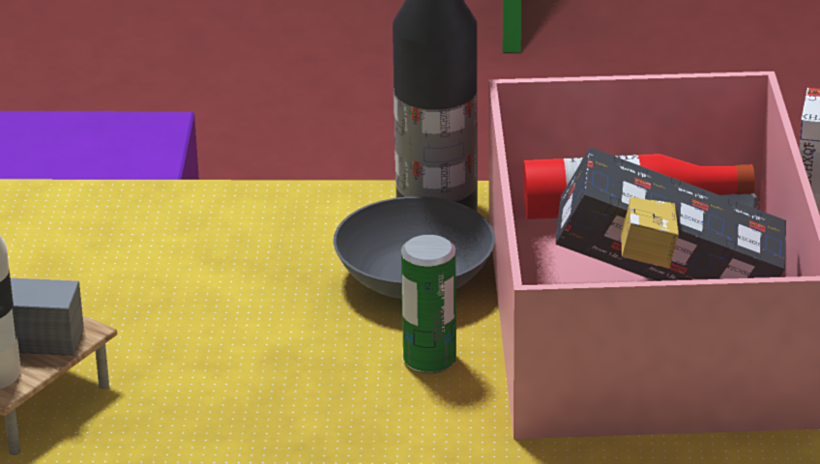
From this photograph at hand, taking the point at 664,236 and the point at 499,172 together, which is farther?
the point at 499,172

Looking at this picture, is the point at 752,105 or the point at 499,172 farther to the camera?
the point at 752,105

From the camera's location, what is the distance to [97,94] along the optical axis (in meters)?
4.834

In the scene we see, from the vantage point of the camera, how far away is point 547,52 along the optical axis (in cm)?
494.4

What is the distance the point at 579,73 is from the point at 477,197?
2.088 meters

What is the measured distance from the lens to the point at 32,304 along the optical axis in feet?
8.138

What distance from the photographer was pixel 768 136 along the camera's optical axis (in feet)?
9.001

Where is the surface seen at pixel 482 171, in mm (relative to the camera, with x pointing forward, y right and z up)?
(4576, 126, 106)

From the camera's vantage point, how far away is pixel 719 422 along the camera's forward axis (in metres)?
2.483

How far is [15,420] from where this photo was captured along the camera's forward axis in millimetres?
2458

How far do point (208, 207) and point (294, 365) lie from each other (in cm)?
32.1

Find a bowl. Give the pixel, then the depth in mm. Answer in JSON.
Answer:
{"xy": [401, 220], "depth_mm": 2767}

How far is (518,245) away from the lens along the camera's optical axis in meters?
2.770

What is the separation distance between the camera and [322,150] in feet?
15.246

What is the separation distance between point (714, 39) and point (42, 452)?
273.1 cm

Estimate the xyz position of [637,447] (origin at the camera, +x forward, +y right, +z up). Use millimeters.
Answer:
(2471, 216, -204)

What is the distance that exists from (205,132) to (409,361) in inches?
85.96

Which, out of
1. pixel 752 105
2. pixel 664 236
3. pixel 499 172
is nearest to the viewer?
pixel 664 236
